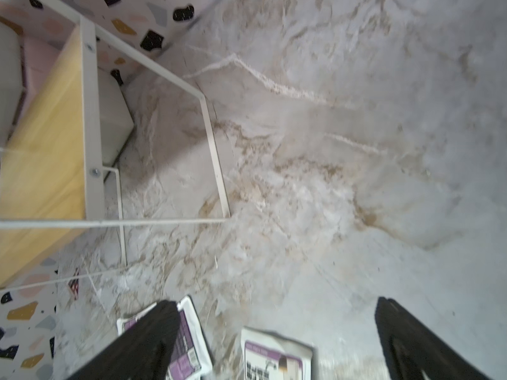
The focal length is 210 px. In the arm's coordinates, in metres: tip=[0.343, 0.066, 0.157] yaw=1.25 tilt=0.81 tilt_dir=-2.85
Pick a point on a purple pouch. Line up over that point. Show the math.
Purple pouch: pixel (275, 358)
Going straight down, the gripper lands at: (351, 264)
Error right in the picture ≈ -0.089 m
Error up in the picture ≈ -0.103 m
Picture right, in the arm's axes = (cos(yaw), sin(yaw)) = (cos(1.25), sin(1.25)) = (0.315, 0.949)
Picture up, in the arm's axes = (-sin(yaw), cos(yaw)) = (-0.949, 0.315)
Move = error right × picture right + error up × picture up = -0.089 × (0.315, 0.949) + (-0.103) × (-0.949, 0.315) = (0.070, -0.117) m
Target = tip + move = (0.343, 0.066) + (0.070, -0.117) = (0.413, -0.051) m
Distance to move = √(0.070² + (-0.117)²) = 0.136 m
Lined up before the move (within 0.02 m)? 0.136 ≥ 0.02, so no
